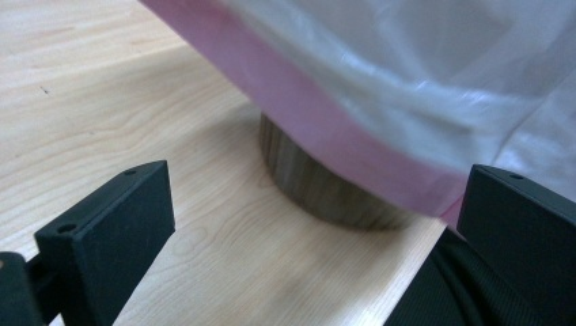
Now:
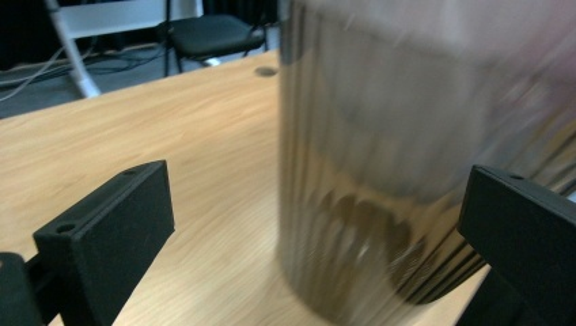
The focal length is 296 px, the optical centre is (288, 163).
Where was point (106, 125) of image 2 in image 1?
out of view
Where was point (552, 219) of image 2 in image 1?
on the gripper
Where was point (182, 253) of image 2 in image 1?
[133, 139]
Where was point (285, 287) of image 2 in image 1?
[265, 178]
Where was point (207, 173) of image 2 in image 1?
[163, 56]
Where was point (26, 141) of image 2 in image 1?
out of view
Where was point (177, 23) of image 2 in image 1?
out of view
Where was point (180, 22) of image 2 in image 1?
out of view
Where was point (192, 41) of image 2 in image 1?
out of view
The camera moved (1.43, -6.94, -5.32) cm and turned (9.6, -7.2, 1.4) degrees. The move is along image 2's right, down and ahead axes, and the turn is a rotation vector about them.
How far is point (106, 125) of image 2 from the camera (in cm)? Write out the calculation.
In image 1: out of view, so can't triangulate
Depth ≈ 45.5 cm
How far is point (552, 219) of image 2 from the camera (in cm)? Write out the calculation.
In image 1: it moves with the camera, so can't triangulate
Depth ≈ 6.0 cm
